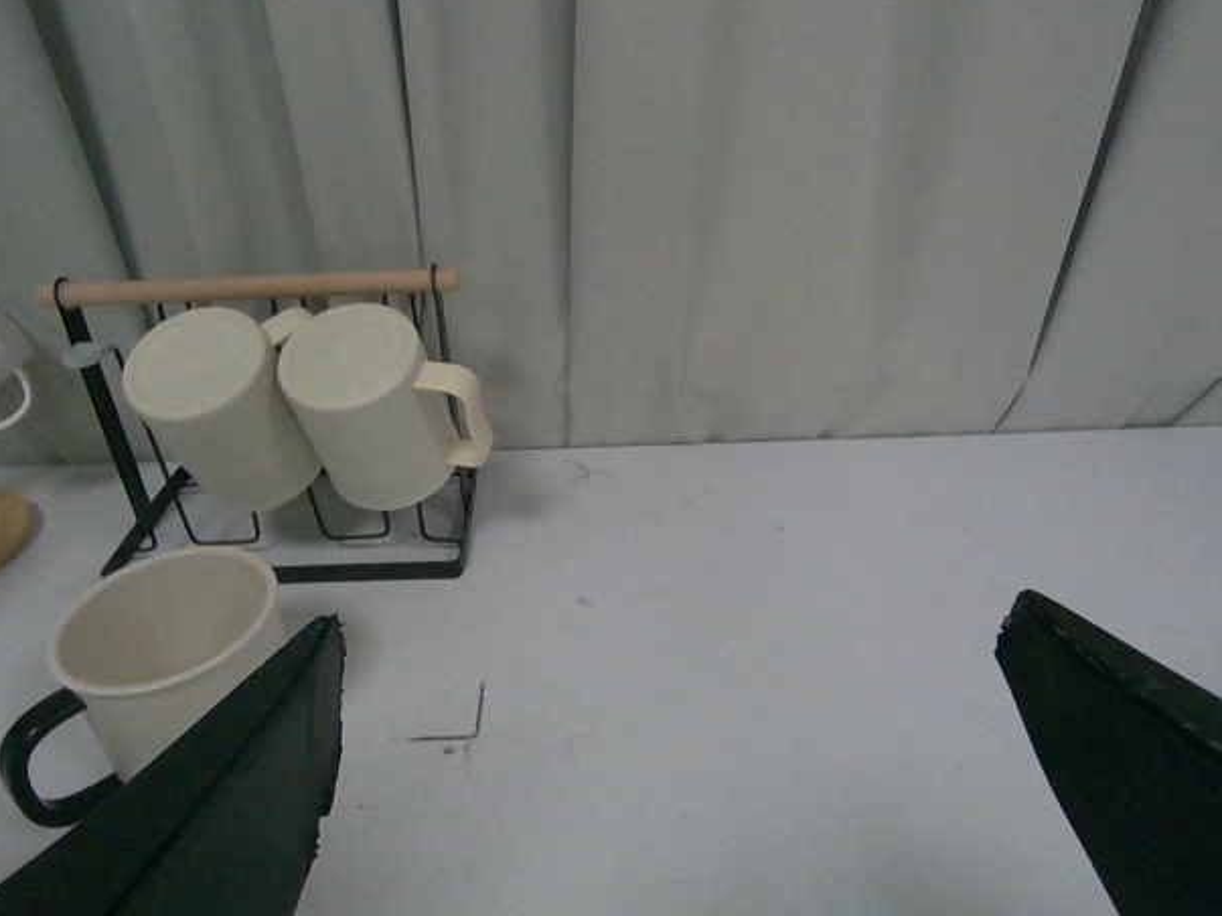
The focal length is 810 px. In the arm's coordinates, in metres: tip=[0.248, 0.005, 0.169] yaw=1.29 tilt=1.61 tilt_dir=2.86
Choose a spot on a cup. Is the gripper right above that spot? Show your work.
Cup: at (150, 661)
Going straight down, the gripper lands: below the image
Error right in the image ≈ -0.225 m
Error up in the image ≈ 0.220 m
Image right, in the arm's axes = (cos(yaw), sin(yaw)) = (cos(1.29), sin(1.29)) = (0.277, 0.961)
Image up, in the arm's axes = (-sin(yaw), cos(yaw)) = (-0.961, 0.277)
Move = error right · image right + error up · image up = -0.225 · (0.277, 0.961) + 0.220 · (-0.961, 0.277) = (-0.274, -0.155) m
Goal = tip + move = (0.248, 0.005) + (-0.274, -0.155) = (-0.026, -0.150) m
Length of the move = √((-0.274)² + (-0.155)²) = 0.315 m
Lined up (within 0.02 m)? 0.315 ≥ 0.02, so no
